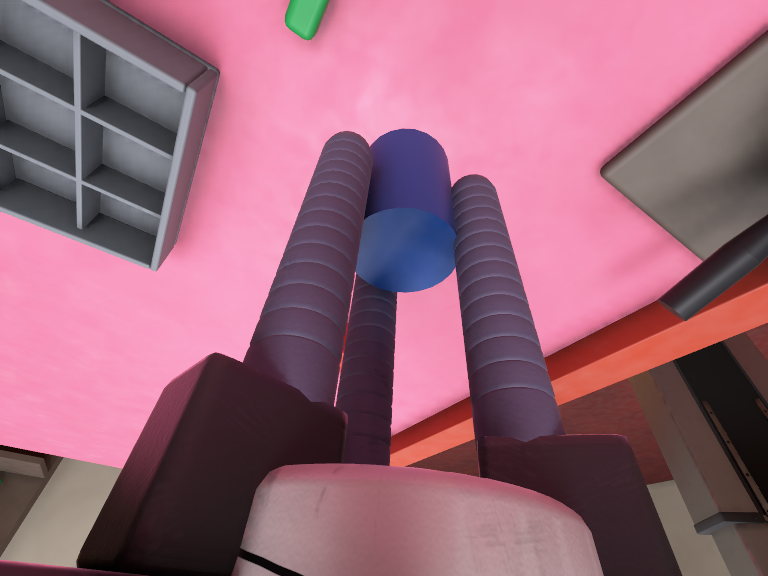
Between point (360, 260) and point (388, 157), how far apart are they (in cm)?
3.8

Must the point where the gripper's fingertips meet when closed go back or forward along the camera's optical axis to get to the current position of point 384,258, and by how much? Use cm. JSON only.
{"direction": "back", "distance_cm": 2.1}

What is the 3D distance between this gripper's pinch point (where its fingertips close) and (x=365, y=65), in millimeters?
139

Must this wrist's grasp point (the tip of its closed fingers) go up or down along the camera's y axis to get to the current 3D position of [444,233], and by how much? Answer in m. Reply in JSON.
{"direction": "down", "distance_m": 0.019}

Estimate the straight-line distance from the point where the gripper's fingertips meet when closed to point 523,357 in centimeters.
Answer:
8.4

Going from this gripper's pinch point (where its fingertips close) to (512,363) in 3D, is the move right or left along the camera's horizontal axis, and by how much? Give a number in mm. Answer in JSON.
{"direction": "right", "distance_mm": 20}

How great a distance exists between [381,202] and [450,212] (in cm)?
2.2

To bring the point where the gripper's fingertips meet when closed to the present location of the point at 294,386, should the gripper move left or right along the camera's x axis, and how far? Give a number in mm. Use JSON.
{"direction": "left", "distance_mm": 20}

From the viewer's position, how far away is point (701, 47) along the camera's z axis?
20.8 centimetres

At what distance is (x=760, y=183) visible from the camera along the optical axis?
254 millimetres

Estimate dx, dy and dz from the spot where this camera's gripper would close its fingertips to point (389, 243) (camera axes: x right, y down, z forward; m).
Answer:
(-0.004, 0.021, -0.026)

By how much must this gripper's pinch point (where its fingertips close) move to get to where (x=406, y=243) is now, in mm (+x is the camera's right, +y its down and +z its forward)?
(1, 21, -27)

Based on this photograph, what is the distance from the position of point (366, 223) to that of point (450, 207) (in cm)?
2.8

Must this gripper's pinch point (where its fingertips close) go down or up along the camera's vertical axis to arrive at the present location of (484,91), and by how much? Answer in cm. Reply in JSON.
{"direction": "up", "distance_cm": 9.4}

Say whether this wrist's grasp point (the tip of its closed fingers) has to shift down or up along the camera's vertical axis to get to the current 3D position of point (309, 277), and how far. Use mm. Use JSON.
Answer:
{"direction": "down", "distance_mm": 33}

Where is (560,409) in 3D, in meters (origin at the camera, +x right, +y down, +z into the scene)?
(1.130, 0.778, 2.270)

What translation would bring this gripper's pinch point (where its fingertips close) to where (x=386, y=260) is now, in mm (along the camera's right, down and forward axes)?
(-5, 26, -21)

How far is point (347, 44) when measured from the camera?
0.217m

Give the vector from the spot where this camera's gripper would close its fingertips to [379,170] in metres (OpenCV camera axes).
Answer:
(-0.008, -0.005, -0.017)

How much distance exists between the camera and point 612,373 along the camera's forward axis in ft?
1.340
